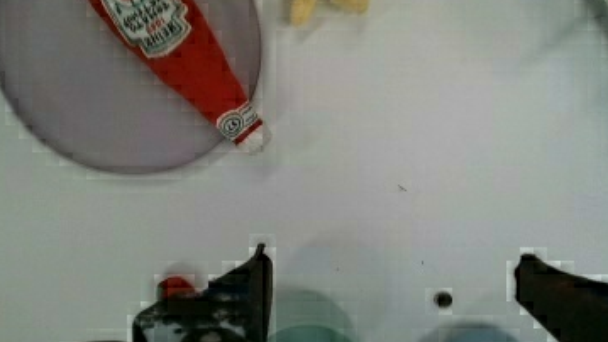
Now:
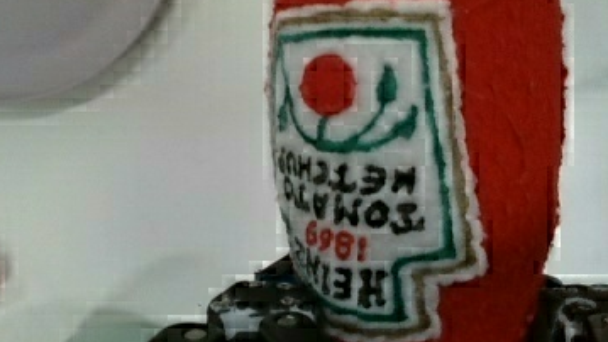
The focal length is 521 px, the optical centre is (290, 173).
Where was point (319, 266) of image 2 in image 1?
moved
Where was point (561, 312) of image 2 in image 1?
on the gripper
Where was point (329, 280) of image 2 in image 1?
moved
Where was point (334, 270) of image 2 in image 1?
moved
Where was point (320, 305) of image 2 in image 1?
on the gripper
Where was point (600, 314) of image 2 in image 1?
on the gripper
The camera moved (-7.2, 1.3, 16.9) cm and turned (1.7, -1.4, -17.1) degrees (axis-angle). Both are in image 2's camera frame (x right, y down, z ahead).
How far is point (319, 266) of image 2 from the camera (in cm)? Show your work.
In image 1: it moved, so can't triangulate
Estimated depth: about 11.1 cm
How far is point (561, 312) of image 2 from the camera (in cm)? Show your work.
In image 1: it moves with the camera, so can't triangulate
Estimated depth: about 12.2 cm
